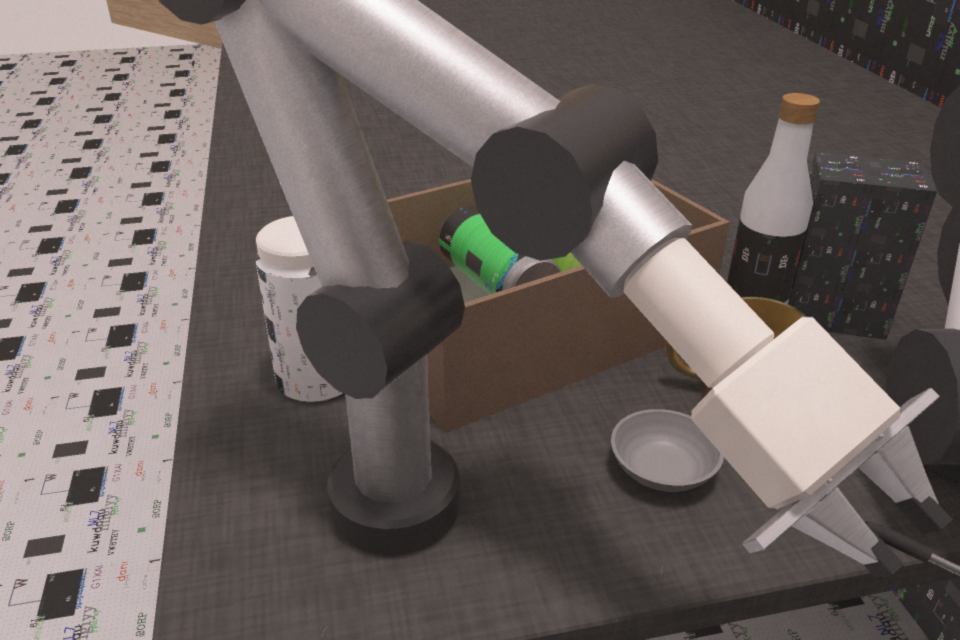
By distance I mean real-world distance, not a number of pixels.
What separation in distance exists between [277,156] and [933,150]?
50.0 cm

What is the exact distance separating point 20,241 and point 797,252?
2719 mm

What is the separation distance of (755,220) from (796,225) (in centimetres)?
3.5

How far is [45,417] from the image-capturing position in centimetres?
204.2

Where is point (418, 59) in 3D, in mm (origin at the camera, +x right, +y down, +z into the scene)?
(-32, -134, 429)

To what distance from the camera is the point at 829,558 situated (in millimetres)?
593

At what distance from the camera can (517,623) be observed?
54.7 cm

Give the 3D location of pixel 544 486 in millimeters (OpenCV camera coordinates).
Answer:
(50, 130, 650)

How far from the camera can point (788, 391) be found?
391 mm

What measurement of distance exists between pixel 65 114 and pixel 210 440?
11.885 feet

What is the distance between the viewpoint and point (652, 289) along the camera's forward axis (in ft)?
1.380

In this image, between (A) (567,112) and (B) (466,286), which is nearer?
(A) (567,112)

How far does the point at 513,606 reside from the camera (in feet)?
1.831

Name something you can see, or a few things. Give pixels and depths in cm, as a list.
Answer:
- plug (911, 547): 38.6 cm
- bowl (665, 450): 67.9 cm

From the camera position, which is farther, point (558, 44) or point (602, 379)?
point (558, 44)

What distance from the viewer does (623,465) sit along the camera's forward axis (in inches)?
24.96

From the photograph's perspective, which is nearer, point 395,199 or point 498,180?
point 498,180

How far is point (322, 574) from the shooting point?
0.579 metres
